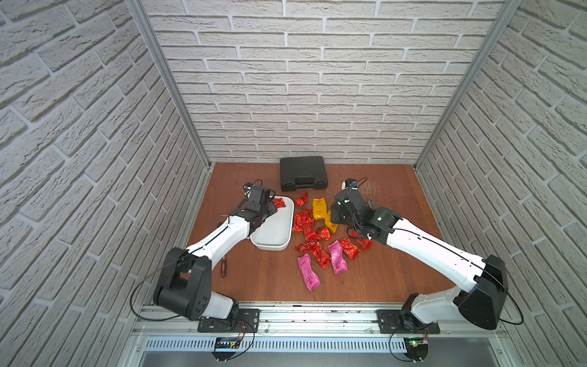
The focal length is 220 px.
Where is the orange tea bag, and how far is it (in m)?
(318, 204), 1.026 m
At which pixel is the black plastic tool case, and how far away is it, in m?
(296, 172), 1.177 m
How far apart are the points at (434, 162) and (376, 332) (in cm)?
83.6
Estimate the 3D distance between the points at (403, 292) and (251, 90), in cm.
101.1
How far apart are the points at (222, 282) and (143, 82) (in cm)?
76.6
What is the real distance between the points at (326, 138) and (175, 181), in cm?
74.1
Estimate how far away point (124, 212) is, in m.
0.685
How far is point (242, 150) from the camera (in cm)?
120.7
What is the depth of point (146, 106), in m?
0.779
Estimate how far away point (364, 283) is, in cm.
84.1
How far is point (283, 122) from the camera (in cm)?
107.2
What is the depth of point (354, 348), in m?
0.712
